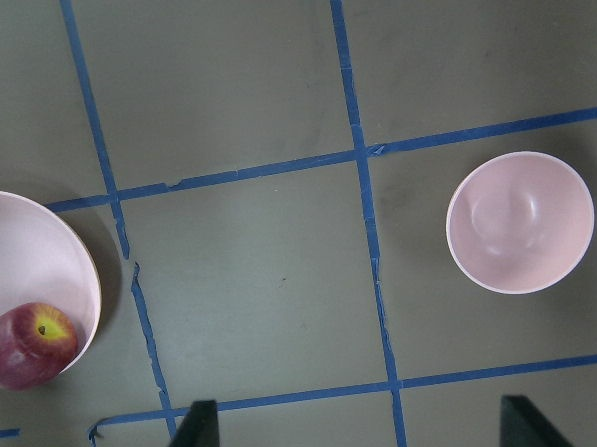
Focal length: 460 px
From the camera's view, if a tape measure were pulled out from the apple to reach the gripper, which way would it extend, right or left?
right
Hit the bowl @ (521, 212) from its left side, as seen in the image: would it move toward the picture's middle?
no
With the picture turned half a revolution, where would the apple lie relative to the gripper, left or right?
right
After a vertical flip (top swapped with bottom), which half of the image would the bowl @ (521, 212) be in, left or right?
right
